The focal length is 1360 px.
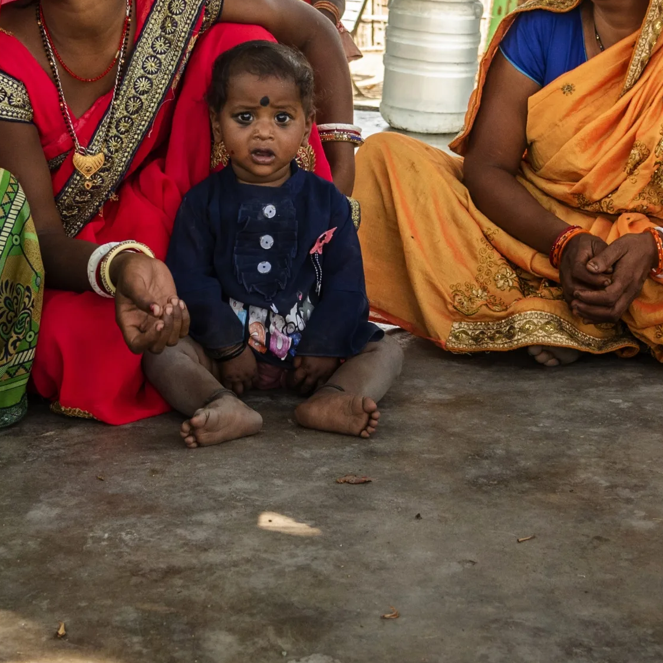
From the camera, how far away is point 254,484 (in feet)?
9.42

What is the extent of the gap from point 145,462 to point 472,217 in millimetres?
1413

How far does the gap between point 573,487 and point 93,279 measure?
121 cm

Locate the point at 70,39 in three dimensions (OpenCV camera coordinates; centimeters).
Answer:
(-68, -76, 352)

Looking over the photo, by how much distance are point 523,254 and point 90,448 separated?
141 cm

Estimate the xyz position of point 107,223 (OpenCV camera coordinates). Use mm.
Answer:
(-592, -289, 3611)

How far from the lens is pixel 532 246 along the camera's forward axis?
3.83 meters

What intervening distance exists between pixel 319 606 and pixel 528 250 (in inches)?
71.3

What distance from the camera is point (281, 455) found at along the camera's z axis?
3061 millimetres

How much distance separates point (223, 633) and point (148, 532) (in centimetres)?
45

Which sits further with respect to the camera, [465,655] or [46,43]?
[46,43]

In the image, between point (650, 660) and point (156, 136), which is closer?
point (650, 660)

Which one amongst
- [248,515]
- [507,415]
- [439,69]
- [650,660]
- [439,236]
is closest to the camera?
[650,660]

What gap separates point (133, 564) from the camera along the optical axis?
247 cm

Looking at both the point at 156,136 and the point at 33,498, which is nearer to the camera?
the point at 33,498

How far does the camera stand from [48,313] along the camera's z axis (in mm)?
3393

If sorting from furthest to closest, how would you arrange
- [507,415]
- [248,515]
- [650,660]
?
1. [507,415]
2. [248,515]
3. [650,660]

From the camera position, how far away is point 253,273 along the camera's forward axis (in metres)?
3.37

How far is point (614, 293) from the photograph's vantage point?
3.58m

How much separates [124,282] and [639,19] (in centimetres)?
180

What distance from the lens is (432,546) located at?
8.37ft

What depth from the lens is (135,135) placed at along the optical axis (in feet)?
11.5

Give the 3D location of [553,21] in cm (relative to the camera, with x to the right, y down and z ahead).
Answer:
(66, -92, 396)
